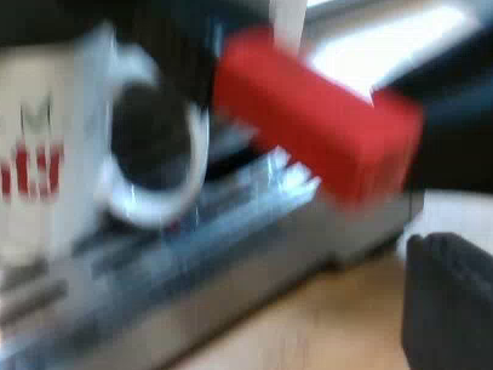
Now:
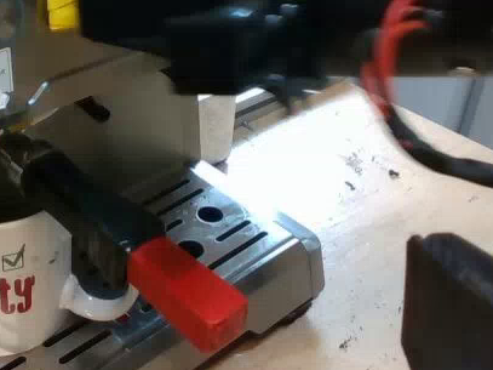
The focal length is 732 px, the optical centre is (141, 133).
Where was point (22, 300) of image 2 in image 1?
[46, 178]
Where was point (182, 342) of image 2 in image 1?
[247, 261]
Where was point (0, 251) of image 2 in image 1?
[18, 97]
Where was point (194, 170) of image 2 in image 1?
hidden
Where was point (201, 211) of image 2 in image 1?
hidden
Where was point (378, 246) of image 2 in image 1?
hidden
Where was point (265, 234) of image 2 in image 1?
hidden
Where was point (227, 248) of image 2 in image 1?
hidden
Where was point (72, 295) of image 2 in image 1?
[110, 182]
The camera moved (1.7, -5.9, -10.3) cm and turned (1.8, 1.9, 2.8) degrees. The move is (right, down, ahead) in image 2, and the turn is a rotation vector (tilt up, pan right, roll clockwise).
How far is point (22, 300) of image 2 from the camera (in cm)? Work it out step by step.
Match in image 1: (46, 178)
Lens distortion: small
With the camera's turn undone = (46, 178) rotated by (-1.8, -1.9, -2.8) degrees = (24, 207)
Shift in y = 207 - 300 = -93 px
Pixels from centre = 207 - 133 = 74 px
Depth = (focal length × move down - pixels from centre × move ahead) / shift = (732 × (-5.9) - 74 × (-10.3)) / (-93) = (-4318.8 - (-762.2)) / (-93) = -3556.6 / (-93) = 38.2 cm
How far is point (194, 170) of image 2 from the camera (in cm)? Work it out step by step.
Match in image 1: hidden, so can't triangulate
Depth ≈ 56.8 cm
